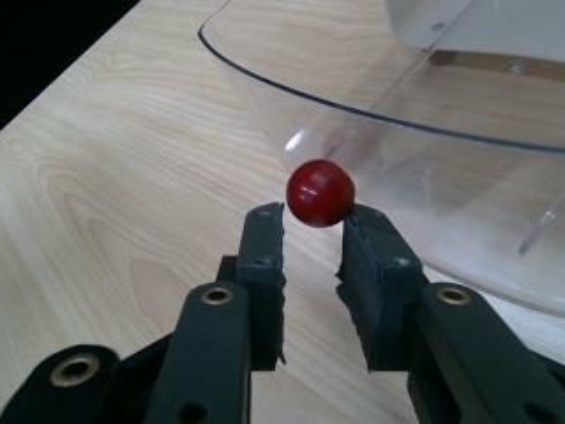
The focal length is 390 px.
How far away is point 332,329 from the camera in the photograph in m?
0.14

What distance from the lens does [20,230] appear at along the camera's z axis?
0.27 metres

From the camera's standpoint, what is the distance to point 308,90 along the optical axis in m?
0.22

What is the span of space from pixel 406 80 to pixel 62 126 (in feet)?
0.98

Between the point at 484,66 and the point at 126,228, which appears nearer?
the point at 484,66

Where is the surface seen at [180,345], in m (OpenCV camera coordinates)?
(-0.015, 0.020, 0.057)

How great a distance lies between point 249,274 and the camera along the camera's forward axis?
0.244ft

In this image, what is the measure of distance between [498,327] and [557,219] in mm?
84

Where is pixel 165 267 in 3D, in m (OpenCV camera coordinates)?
(-0.057, 0.027, 0.187)

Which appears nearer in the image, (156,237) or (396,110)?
(396,110)

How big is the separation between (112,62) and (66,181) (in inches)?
6.15

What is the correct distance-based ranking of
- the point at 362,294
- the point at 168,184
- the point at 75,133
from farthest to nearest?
the point at 75,133
the point at 168,184
the point at 362,294

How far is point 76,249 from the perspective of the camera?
8.92 inches

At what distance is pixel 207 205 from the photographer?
0.20 metres

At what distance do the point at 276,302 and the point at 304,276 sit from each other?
0.254ft

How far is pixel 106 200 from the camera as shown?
0.794 ft

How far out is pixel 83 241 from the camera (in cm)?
22.8
